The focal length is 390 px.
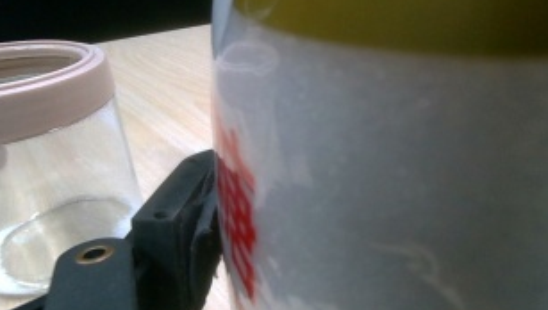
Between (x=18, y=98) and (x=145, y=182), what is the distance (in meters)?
0.128

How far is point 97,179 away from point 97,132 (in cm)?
2.1

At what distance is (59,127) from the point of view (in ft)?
0.485

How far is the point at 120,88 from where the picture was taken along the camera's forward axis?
16.18 inches

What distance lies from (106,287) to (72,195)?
119mm

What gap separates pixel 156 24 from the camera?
0.673 meters

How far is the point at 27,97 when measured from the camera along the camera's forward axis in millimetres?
137

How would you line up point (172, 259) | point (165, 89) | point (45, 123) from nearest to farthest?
1. point (172, 259)
2. point (45, 123)
3. point (165, 89)

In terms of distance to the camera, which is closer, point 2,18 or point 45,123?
point 45,123

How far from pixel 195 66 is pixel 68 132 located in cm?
32.2

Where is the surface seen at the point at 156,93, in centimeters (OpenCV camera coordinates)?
(-11.6, -6.1, 39.4)

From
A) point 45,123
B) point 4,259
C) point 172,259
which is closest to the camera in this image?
point 172,259

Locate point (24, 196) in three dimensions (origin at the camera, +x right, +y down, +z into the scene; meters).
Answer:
(-0.094, 0.016, 0.155)

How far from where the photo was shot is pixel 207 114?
0.345m

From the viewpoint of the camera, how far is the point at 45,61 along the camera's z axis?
7.37 inches

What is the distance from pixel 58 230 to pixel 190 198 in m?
0.117

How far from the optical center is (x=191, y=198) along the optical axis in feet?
0.256

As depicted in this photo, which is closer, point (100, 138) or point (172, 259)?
point (172, 259)

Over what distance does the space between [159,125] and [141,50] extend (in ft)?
0.785

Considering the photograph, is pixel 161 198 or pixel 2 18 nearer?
pixel 161 198

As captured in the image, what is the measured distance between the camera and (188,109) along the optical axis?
35.7 centimetres

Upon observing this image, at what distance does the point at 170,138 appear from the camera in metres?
0.310

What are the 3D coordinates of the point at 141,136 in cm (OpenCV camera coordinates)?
(-10.3, -1.5, 31.5)
